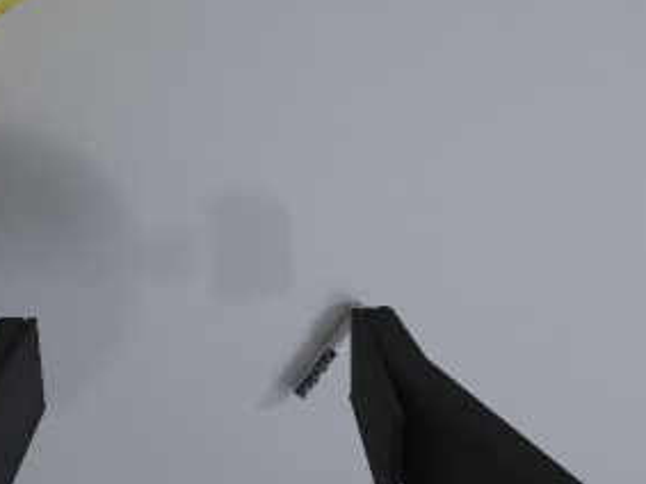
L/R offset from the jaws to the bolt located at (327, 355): Right: 0.038 m.
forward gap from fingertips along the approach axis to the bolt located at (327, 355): 0.052 m.
